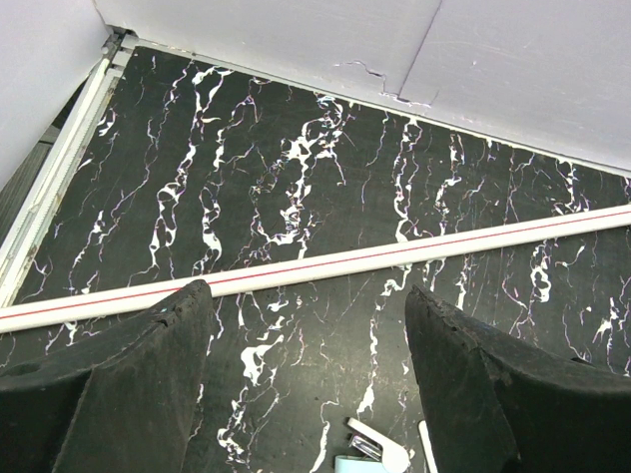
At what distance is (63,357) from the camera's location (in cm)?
8.3

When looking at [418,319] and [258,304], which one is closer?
[418,319]

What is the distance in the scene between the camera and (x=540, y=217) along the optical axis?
1.768ft

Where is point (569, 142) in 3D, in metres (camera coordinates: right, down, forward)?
(0.334, -0.124, 0.565)

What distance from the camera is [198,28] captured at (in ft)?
1.759

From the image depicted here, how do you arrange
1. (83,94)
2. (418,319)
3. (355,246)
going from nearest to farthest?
1. (418,319)
2. (355,246)
3. (83,94)

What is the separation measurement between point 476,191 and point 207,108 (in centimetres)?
35.3

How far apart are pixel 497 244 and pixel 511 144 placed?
0.511 feet

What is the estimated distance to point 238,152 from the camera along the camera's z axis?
0.523m

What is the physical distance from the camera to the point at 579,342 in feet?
1.604

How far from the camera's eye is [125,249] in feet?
1.542

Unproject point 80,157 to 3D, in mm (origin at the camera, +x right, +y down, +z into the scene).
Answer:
(-275, -93, 502)

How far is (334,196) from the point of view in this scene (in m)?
0.518

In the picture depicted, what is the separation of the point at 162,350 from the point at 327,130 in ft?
1.567

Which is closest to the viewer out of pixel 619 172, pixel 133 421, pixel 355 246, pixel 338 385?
pixel 133 421

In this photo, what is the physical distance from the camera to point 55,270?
1.491ft

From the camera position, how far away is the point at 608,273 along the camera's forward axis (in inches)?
20.55

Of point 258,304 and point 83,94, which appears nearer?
point 258,304

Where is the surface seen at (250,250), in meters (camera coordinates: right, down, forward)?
(-0.073, 0.016, 0.484)

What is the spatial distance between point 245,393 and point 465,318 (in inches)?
14.62

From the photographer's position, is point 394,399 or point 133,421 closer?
point 133,421

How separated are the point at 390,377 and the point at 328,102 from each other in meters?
0.346

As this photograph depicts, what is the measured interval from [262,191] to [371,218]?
13.3cm
